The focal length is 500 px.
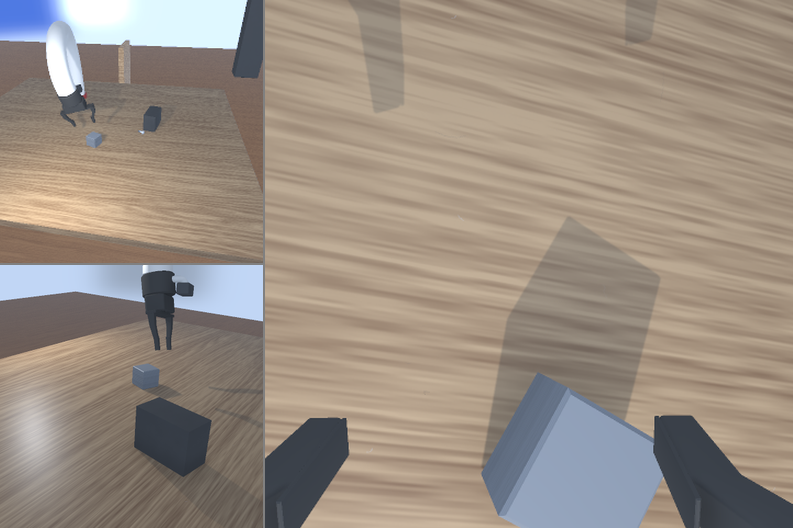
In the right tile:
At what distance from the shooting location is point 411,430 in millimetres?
188

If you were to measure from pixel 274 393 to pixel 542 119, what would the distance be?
0.146m

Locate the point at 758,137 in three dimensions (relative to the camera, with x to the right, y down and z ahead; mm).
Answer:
(107, -59, 233)

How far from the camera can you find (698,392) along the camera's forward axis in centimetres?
21.5

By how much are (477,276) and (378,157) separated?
6.0 centimetres

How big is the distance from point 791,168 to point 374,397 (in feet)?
0.690

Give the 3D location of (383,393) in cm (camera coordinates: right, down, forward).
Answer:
(-5.4, 4.8, 18.7)

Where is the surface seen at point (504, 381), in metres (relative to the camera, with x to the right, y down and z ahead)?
(-0.010, 0.046, 0.197)

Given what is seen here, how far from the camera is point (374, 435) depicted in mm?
185

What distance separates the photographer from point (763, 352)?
0.224 metres

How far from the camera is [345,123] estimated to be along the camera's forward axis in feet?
0.631

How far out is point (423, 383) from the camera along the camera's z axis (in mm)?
190

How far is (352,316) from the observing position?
7.36 inches

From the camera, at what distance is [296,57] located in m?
0.190

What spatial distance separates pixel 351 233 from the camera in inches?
7.45
